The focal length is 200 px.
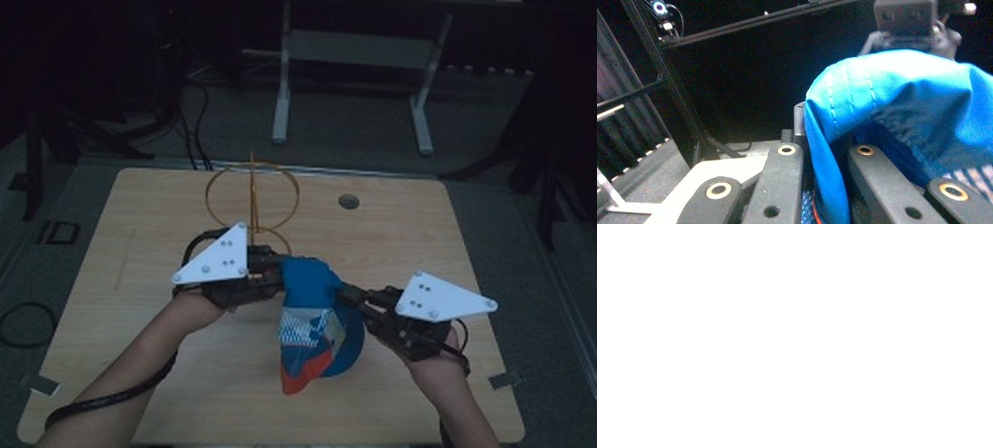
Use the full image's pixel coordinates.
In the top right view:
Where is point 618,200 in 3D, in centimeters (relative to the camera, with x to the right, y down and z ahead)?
(-124.9, 62.4, 142.9)

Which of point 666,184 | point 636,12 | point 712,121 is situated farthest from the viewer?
point 666,184

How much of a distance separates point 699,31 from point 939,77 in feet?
4.688

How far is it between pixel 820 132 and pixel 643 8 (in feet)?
4.510

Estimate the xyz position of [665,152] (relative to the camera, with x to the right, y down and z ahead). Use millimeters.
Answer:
(-1379, 430, 2146)

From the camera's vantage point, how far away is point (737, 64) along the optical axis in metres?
1.275

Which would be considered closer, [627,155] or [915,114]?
[915,114]

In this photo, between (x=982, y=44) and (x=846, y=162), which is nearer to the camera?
(x=846, y=162)

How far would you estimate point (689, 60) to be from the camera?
4.253ft

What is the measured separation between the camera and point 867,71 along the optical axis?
71 millimetres

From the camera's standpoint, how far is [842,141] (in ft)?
0.253

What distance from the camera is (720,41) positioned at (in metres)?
1.213

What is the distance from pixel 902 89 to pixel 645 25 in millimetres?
1360

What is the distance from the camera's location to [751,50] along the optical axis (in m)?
1.220

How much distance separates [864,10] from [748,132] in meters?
1.094

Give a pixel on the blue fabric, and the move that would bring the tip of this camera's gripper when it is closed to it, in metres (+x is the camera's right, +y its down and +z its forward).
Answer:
[897,122], offset (0.030, -0.003, -0.036)

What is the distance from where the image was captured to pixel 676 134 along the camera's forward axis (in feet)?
4.620

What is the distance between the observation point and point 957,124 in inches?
2.79
